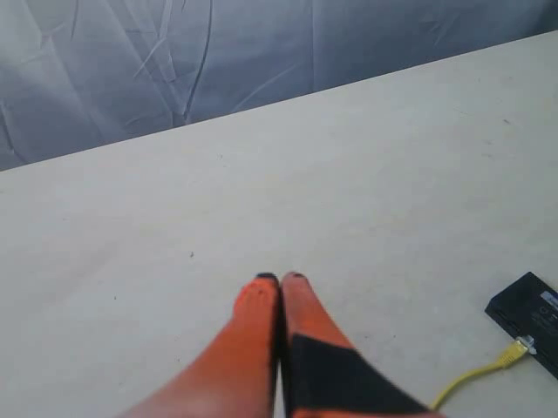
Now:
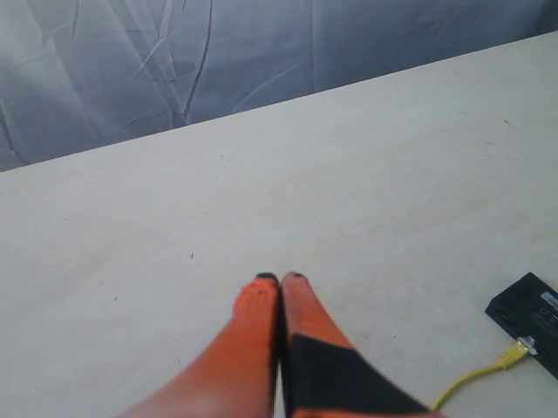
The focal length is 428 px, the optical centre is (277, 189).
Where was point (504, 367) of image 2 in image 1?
[503, 366]
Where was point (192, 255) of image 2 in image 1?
[191, 255]
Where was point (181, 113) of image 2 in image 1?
[181, 113]
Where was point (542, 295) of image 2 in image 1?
[542, 295]
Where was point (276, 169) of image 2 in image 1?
[276, 169]
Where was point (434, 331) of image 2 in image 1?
[434, 330]
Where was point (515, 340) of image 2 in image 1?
[515, 339]
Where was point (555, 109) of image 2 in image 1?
[555, 108]
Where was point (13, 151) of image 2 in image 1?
[12, 151]
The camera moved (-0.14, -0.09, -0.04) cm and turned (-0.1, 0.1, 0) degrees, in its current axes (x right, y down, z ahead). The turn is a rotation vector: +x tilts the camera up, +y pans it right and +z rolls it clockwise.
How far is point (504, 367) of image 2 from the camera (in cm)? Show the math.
In image 1: (503, 366)
Lens distortion: small
Corrected for the turn = (503, 366) rotated by (0.1, -0.1, 0) degrees = (502, 365)
Disparity in x = 502 − 504 = -2 px, too small to triangulate
Depth ≈ 36.6 cm
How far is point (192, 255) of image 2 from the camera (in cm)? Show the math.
In image 1: (191, 255)
Lens distortion: small
Corrected for the turn = (191, 255) rotated by (0.1, -0.1, 0) degrees = (190, 254)
Disparity in x = 190 − 192 = -2 px, too small to triangulate
Depth ≈ 46.7 cm
